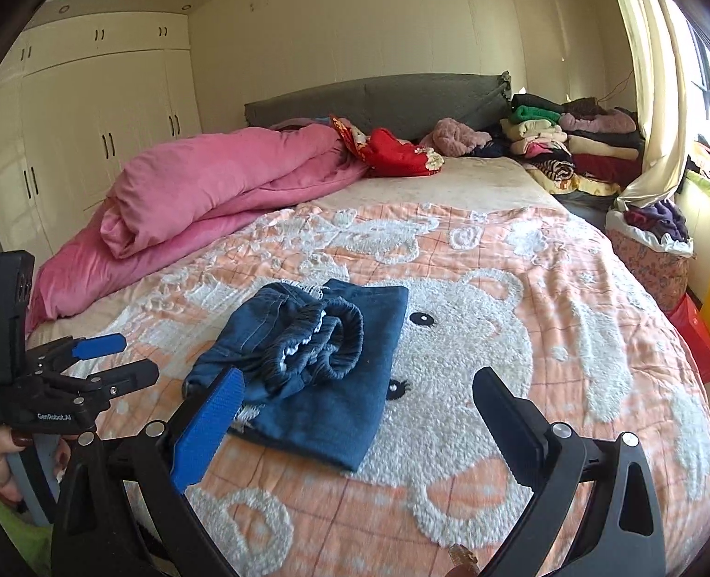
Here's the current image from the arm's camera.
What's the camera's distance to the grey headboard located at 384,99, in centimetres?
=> approx. 175.0 cm
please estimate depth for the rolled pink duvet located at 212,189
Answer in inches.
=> approx. 23.0 in
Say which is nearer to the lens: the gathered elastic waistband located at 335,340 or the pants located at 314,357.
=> the pants
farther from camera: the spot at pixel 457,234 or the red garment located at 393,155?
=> the red garment located at 393,155
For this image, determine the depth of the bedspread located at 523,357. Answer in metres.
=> approx. 0.252 m
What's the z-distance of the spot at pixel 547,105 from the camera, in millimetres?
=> approx. 1145 mm
